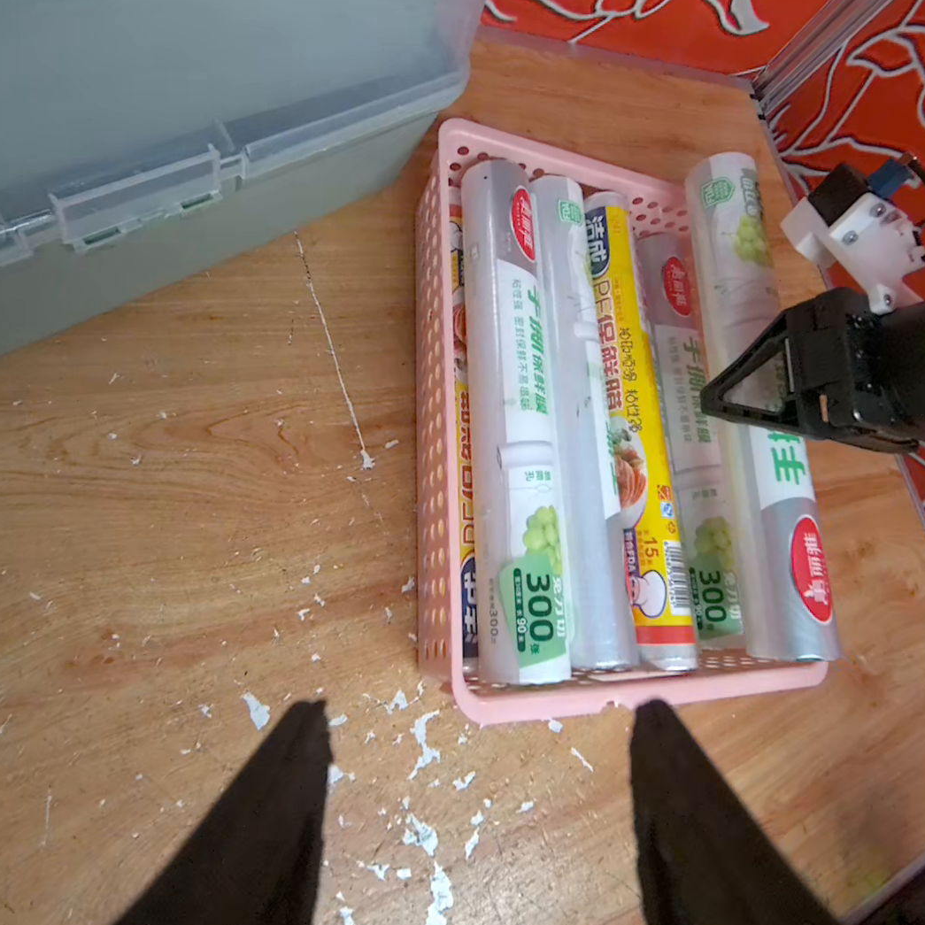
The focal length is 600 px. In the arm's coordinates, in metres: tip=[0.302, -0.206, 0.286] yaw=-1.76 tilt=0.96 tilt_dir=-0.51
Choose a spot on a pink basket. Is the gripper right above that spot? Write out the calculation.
Pink basket: pixel (730, 674)
Spot straight below the gripper: (264, 688)
Error right in the image ≈ 0.247 m
Error up in the image ≈ 0.007 m
Image right, in the arm's axes = (cos(yaw), sin(yaw)) = (cos(-1.76), sin(-1.76)) = (-0.188, -0.982)
Image up, in the arm's axes = (-sin(yaw), cos(yaw)) = (0.982, -0.188)
Move = error right × image right + error up × image up = 0.247 × (-0.188, -0.982) + 0.007 × (0.982, -0.188) = (-0.040, -0.244) m
New position = tip + move = (0.302, -0.206) + (-0.040, -0.244) = (0.262, -0.450) m
Length of the move = √((-0.040)² + (-0.244)²) = 0.247 m
Lined up (within 0.02 m)? 0.247 ≥ 0.02, so no
